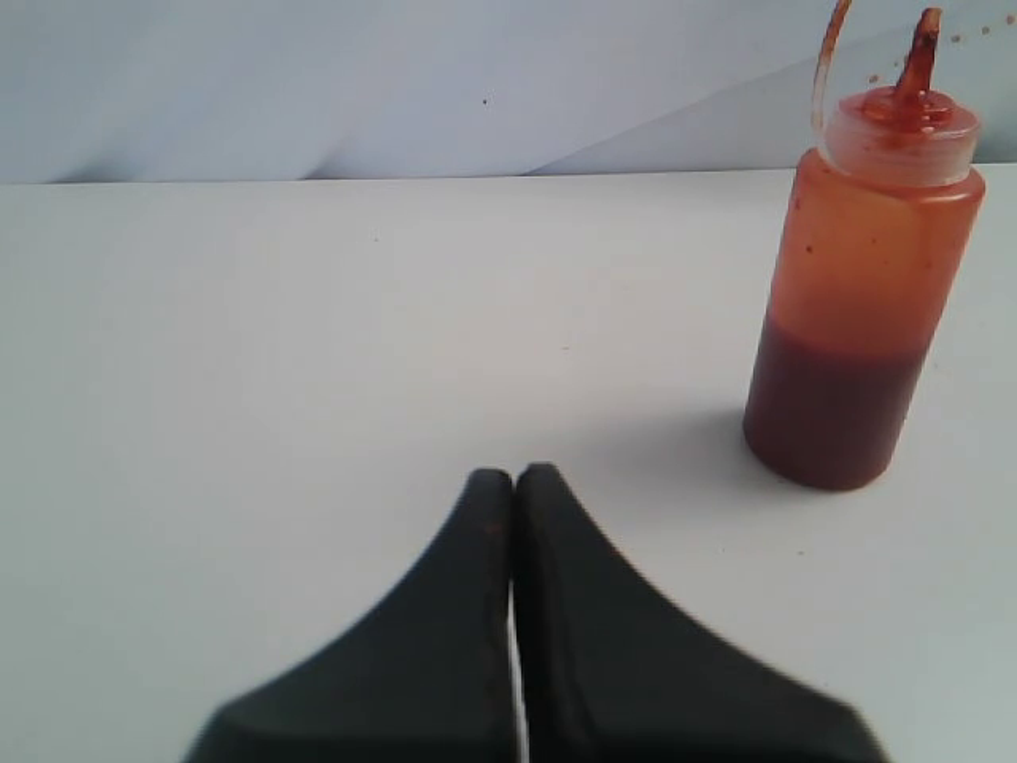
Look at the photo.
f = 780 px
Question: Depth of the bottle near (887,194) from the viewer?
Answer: 29.9 centimeters.

